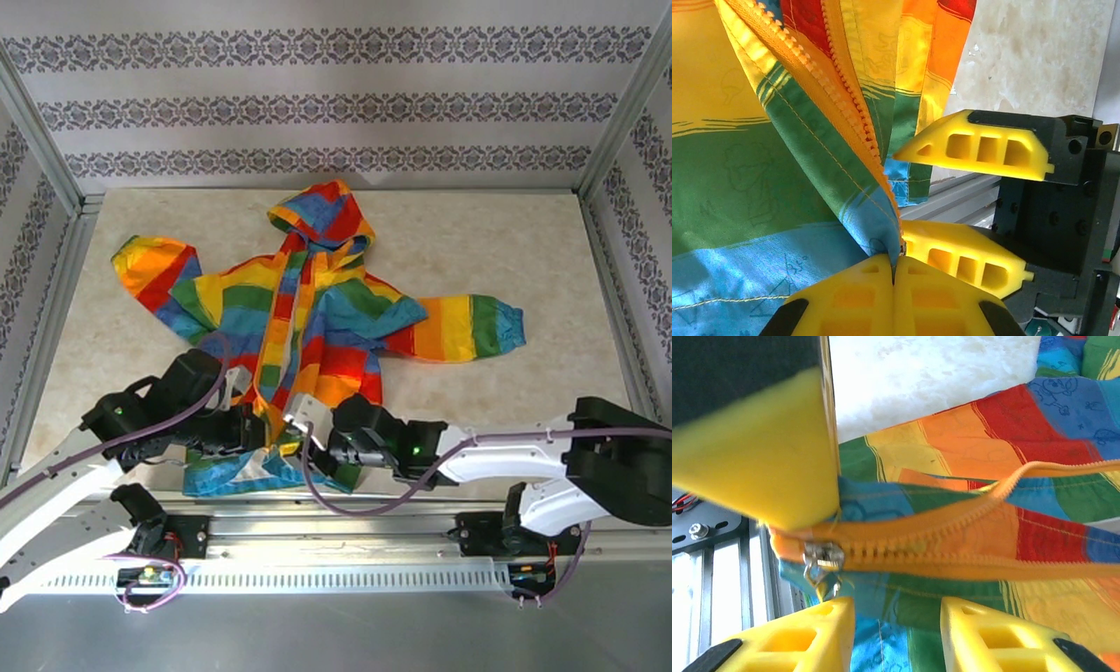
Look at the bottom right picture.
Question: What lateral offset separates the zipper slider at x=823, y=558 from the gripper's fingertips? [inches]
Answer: left: 0.9

